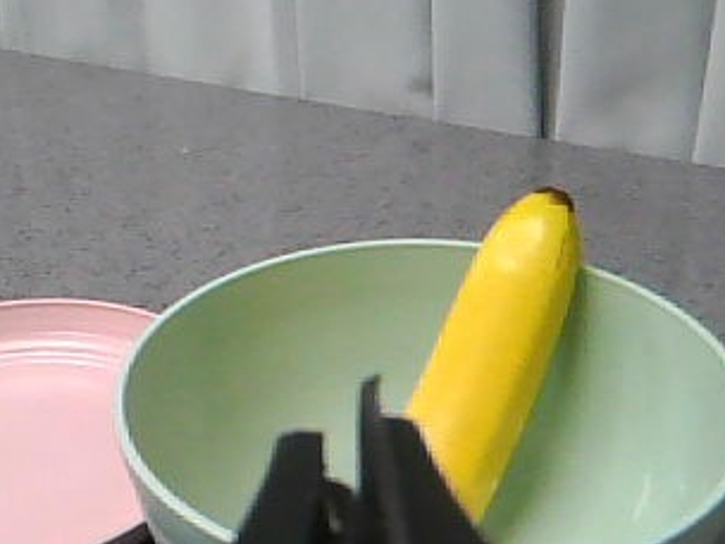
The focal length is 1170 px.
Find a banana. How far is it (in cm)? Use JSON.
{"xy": [482, 378], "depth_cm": 41.0}
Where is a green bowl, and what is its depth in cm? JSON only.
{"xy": [604, 521], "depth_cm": 41.8}
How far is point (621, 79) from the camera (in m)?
0.816
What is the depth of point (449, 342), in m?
0.419
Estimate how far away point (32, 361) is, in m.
0.555
